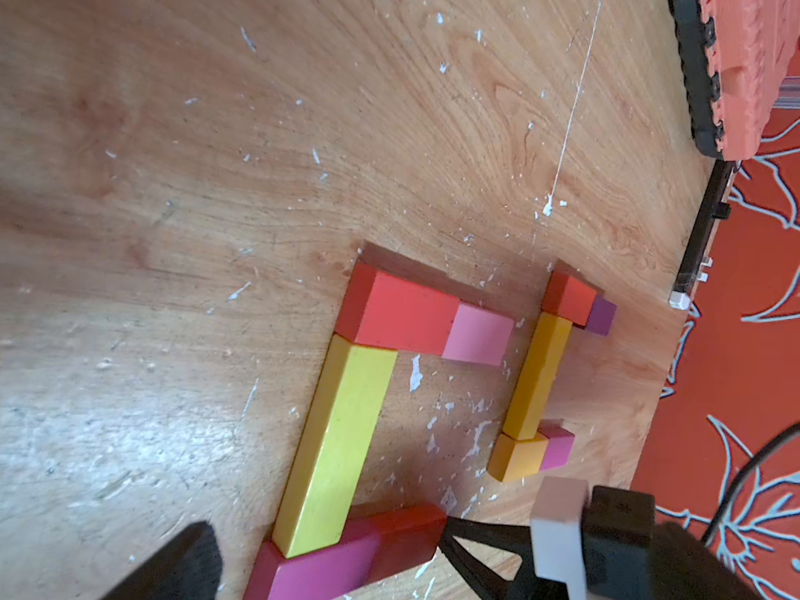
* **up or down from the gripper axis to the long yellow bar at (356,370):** down
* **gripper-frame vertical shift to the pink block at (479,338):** down 1.7 in
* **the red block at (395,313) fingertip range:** 4.3 in
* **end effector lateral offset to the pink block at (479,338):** right 1.1 in
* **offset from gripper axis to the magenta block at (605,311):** right 6.0 in, down 3.8 in
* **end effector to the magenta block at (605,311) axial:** 10.8 in
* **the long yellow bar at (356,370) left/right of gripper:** left
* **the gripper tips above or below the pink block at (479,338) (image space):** below
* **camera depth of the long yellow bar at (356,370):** 7.3 in
